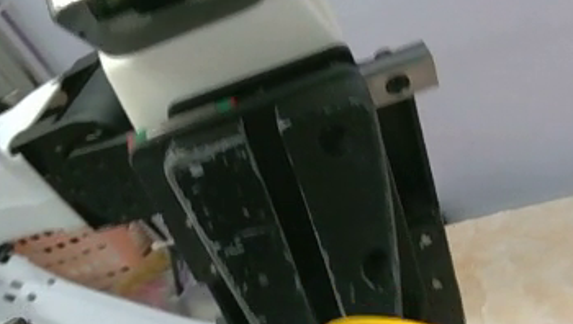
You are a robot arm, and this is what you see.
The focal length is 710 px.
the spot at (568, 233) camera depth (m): 0.604
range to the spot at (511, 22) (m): 0.598
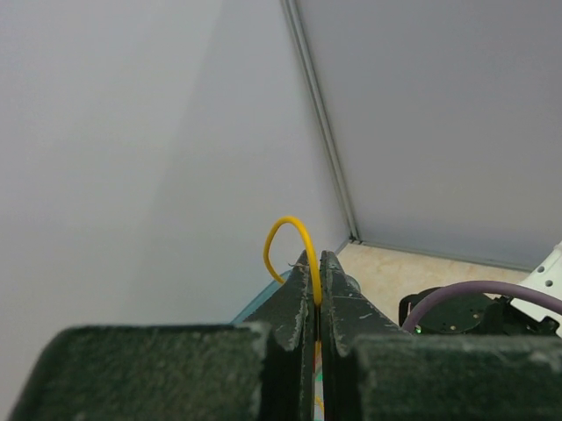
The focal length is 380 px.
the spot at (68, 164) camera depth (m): 0.646
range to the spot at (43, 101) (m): 0.613
